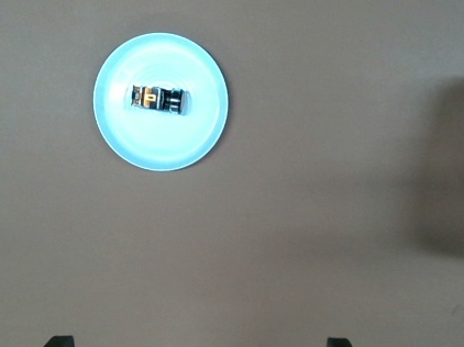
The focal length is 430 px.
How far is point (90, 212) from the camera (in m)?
0.626
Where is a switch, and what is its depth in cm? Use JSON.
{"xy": [161, 99], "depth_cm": 56.8}
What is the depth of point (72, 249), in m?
0.637
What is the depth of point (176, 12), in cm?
57.4
